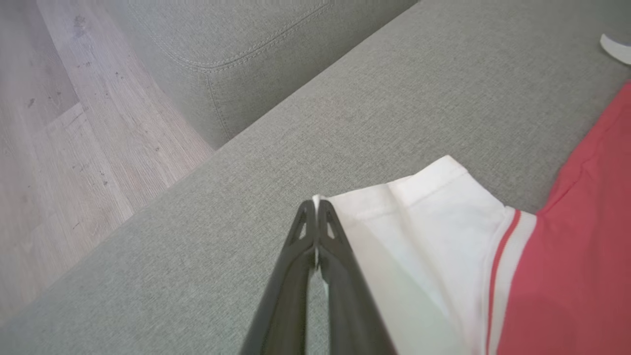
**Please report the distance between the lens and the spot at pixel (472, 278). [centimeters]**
Estimated at 13.6 centimeters.

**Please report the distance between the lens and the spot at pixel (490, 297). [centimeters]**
Estimated at 12.8 centimeters.

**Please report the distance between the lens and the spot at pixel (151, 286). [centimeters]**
Estimated at 17.3 centimeters.

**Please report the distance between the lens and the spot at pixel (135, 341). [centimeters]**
Estimated at 15.9 centimeters.

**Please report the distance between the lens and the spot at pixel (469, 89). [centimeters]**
Estimated at 19.7 centimeters.

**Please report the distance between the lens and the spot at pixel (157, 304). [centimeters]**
Estimated at 16.7 centimeters.

